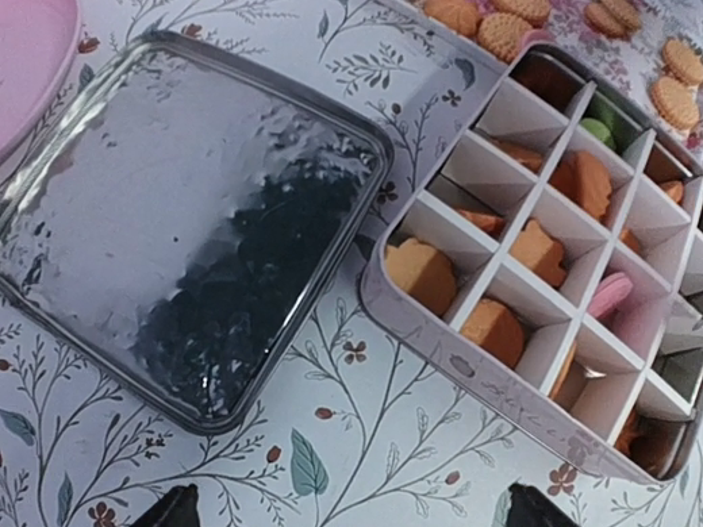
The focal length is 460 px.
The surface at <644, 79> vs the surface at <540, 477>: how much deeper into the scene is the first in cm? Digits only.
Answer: 9.5
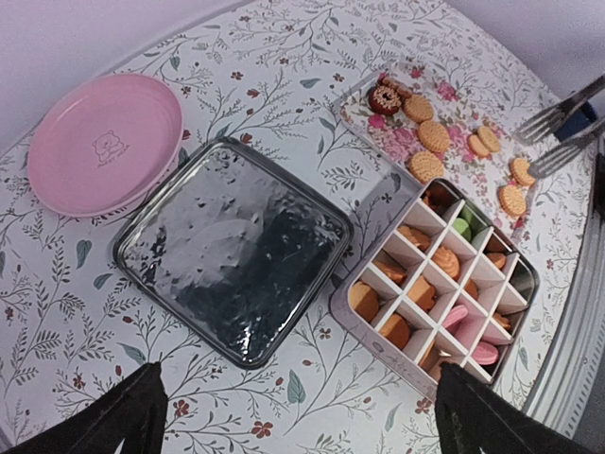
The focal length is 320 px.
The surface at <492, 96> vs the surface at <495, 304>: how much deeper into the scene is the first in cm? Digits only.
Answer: 21.0
